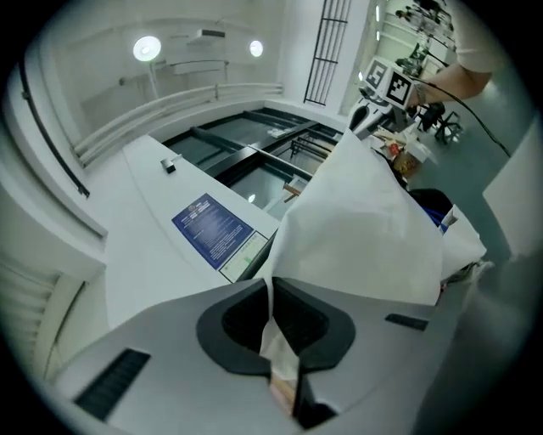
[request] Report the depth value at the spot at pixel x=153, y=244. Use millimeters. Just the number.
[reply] 619
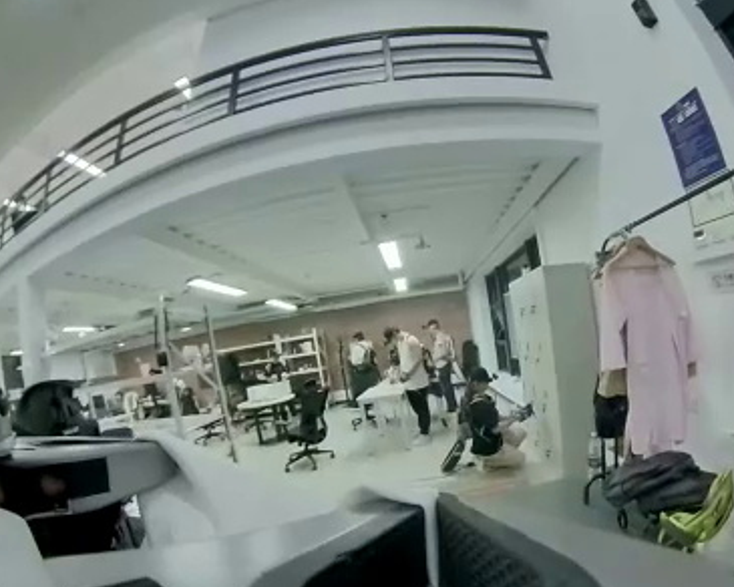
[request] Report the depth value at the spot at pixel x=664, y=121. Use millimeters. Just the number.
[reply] 1137
